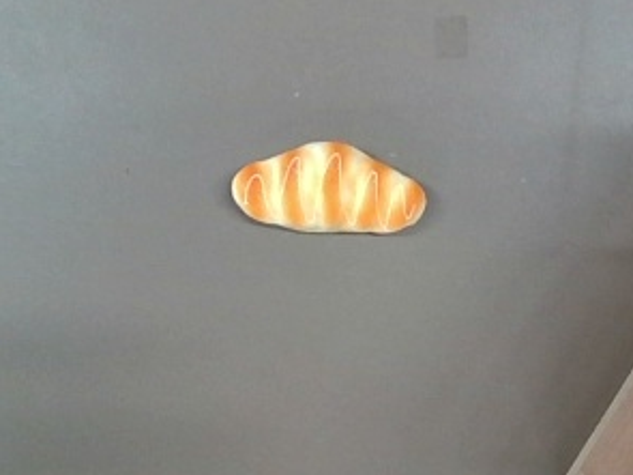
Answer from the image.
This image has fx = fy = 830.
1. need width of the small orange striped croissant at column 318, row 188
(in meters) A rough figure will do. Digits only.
0.06
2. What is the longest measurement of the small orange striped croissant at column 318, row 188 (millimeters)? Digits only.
132
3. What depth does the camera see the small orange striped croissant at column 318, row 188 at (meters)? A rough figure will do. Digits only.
0.56
